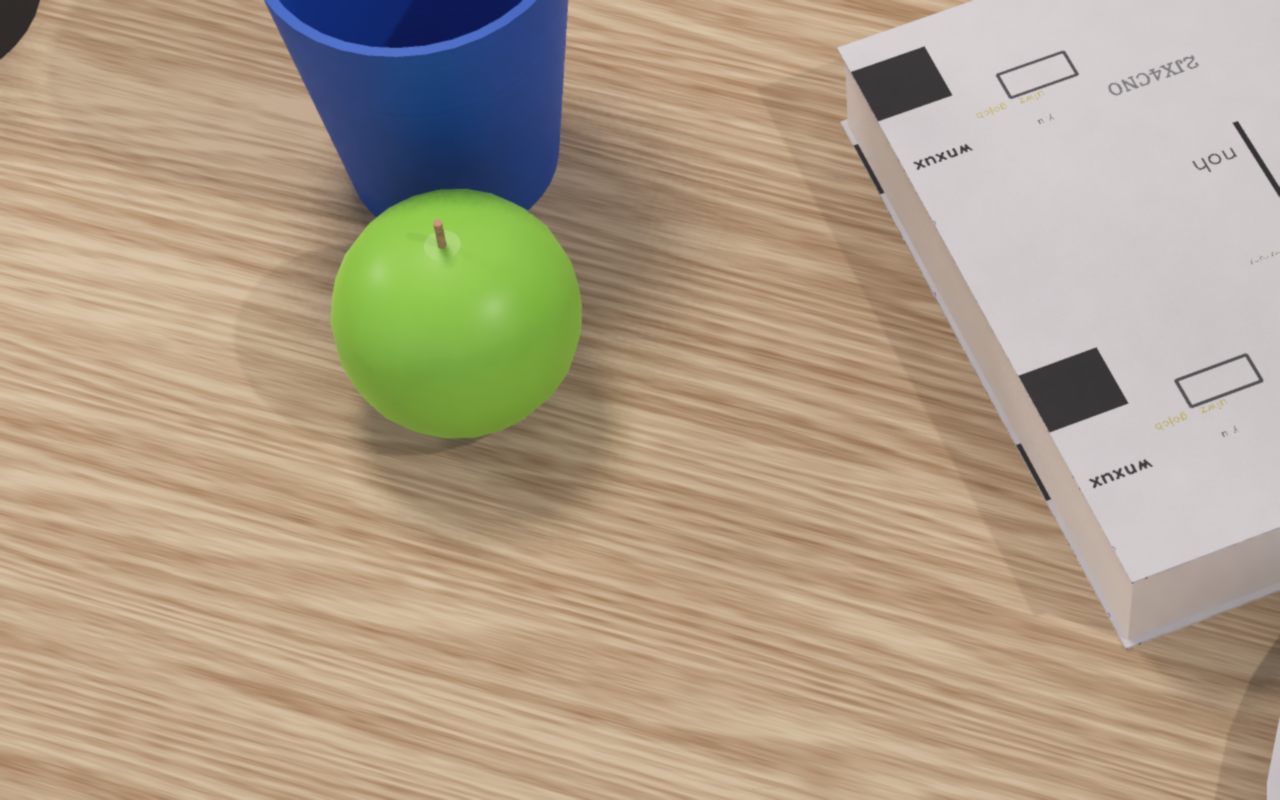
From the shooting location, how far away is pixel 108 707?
35.40 inches

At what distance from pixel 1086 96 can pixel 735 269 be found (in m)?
0.11

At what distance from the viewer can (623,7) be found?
3.357ft

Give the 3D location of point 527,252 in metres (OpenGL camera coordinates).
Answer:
(-0.030, 0.040, -0.902)

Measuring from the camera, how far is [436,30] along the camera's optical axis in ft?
3.27

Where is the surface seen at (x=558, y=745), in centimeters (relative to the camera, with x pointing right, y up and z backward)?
(-2.2, -9.1, -88.2)

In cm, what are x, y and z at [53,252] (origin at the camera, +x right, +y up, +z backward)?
(-17.4, 4.4, -98.7)

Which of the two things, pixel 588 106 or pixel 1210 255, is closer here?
pixel 1210 255

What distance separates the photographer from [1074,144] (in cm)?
93.6

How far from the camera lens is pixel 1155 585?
2.844ft

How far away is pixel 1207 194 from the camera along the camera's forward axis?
923 mm

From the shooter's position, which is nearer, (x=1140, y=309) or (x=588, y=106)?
(x=1140, y=309)

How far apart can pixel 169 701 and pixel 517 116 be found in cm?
18.9

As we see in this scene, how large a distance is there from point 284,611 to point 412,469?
0.183 feet

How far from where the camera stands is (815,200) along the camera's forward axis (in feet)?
3.20

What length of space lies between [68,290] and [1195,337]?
1.076ft

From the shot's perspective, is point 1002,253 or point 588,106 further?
point 588,106

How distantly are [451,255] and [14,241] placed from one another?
166mm

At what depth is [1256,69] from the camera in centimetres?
94.6

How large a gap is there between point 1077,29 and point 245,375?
25.9cm

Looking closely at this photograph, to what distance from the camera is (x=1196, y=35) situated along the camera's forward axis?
95.5cm
